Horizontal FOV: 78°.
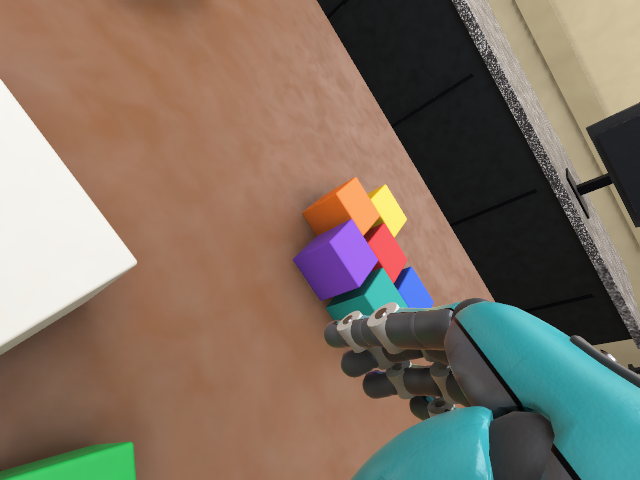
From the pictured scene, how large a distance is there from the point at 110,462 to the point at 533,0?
446.2 centimetres

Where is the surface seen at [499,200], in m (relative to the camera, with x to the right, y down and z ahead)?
(0.974, -0.214, 2.151)

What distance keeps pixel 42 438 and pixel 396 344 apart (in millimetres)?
217

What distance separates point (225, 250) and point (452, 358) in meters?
0.296

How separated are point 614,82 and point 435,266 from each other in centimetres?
405.9

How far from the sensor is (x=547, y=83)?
376.5 centimetres

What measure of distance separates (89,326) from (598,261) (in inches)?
93.63

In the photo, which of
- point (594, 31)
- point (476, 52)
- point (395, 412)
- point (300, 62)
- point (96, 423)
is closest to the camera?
point (96, 423)

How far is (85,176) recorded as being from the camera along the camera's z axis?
281 millimetres

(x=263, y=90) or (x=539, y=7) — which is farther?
(x=539, y=7)

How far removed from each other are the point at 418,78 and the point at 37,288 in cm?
217.5

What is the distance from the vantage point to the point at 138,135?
0.325 meters

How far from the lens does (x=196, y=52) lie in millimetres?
411

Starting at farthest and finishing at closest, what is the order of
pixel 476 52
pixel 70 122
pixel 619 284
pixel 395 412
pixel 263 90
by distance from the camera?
pixel 619 284 → pixel 476 52 → pixel 263 90 → pixel 395 412 → pixel 70 122

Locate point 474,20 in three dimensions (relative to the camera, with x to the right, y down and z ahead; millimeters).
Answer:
(708, -1006, 1816)

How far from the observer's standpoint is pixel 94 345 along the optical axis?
0.248 m

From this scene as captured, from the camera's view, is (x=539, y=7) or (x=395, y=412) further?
(x=539, y=7)

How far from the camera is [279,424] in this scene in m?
0.324

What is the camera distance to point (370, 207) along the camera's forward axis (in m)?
0.446

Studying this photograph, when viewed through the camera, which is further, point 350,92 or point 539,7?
point 539,7

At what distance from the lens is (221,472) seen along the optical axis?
276 mm

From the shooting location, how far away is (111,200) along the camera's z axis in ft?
0.948

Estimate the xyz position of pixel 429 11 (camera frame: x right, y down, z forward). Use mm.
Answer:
(527, -1100, 1907)
